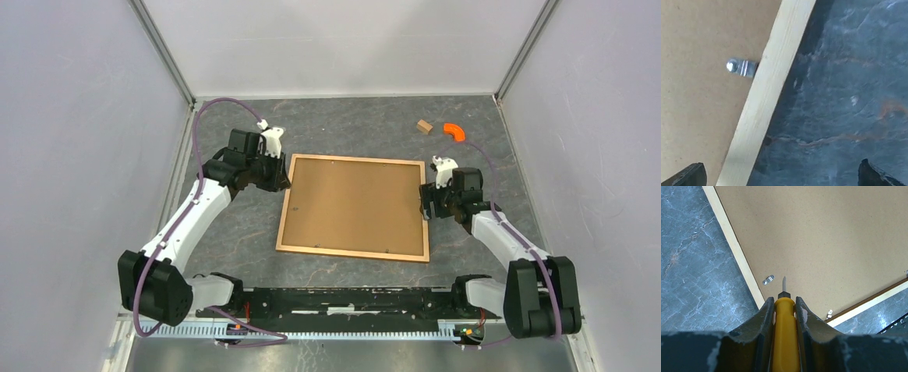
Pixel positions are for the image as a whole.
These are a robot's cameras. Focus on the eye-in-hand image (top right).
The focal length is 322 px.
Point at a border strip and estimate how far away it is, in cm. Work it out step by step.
Position in the image: (768, 95)
Edges: (737, 125), (764, 135)
Span in pixels = √((764 - 737)² + (135 - 125)²) = 29 px
True span ≈ 1.4 cm
Distance = focal length × true span / span in pixels = 322 × 1.4 / 29 = 15.5 cm
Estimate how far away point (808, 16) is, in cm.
15.2
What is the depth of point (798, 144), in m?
0.178
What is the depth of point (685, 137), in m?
0.175
